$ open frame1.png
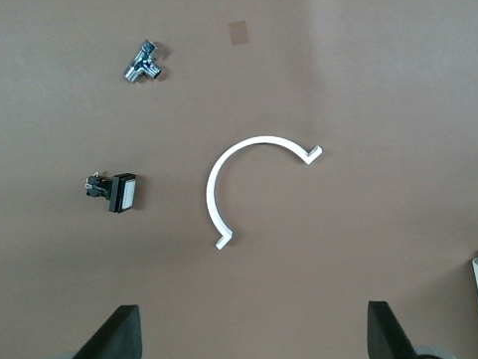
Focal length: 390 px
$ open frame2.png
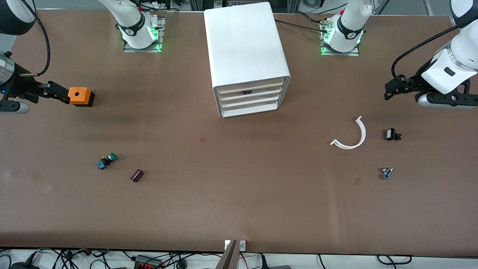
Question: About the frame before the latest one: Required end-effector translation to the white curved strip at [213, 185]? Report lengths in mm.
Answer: 83 mm left, 2 mm up, 371 mm forward

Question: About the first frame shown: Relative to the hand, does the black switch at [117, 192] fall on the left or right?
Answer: left

